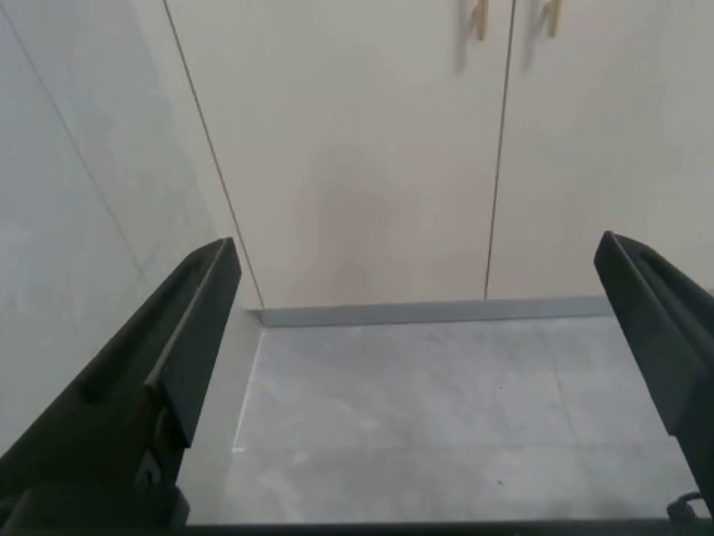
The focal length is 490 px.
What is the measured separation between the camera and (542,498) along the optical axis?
693 millimetres

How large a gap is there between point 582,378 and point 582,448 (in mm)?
139

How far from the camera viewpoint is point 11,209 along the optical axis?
0.41 m

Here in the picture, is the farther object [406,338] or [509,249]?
[406,338]

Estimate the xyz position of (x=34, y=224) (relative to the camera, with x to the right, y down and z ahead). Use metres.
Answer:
(-0.280, -0.038, 0.431)

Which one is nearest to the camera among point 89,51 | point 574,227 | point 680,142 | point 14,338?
point 14,338

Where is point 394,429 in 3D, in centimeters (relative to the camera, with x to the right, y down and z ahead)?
(6.2, 26.7, 79.5)

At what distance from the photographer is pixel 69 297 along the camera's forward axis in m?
0.46

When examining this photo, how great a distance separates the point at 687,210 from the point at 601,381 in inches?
12.62

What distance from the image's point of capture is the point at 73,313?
0.47 meters

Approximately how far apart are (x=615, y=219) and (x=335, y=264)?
1.463 feet

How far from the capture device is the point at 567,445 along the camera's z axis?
74.6 centimetres

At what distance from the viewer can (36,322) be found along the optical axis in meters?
0.43

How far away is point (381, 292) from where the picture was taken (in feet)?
2.77

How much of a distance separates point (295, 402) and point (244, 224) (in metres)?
0.32

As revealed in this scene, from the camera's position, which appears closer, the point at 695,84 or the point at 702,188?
the point at 695,84

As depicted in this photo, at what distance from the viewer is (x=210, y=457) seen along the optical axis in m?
0.73
